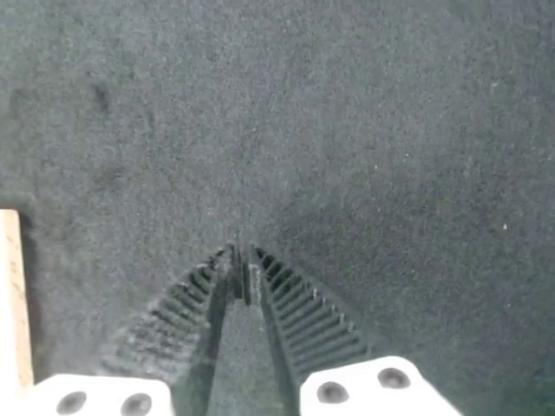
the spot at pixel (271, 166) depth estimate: 5.4 in.
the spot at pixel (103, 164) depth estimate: 5.5 in.
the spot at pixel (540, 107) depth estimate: 5.3 in.
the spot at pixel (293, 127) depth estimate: 5.4 in.
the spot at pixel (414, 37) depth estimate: 5.3 in.
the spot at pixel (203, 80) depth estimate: 5.4 in.
